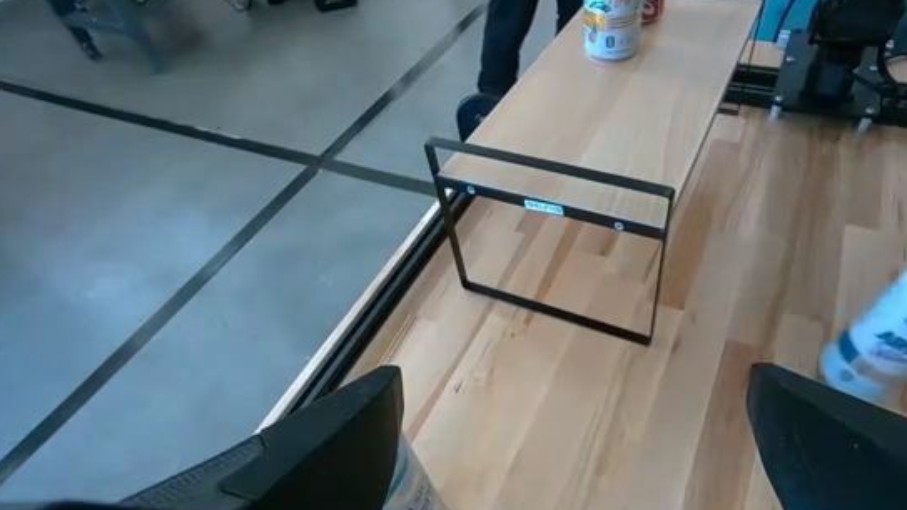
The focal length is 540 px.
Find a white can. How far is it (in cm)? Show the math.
Location: (608, 51)
Edge pixels: (585, 26), (640, 26)
Size in the image = 640 - 585 = 55 px
Real size ~ 5.4 cm
Depth = focal length * real size / size in the image = 540 * 5.4 / 55 = 53.0 cm
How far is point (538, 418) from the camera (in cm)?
46.5
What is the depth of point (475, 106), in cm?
74.3
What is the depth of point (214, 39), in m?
3.13
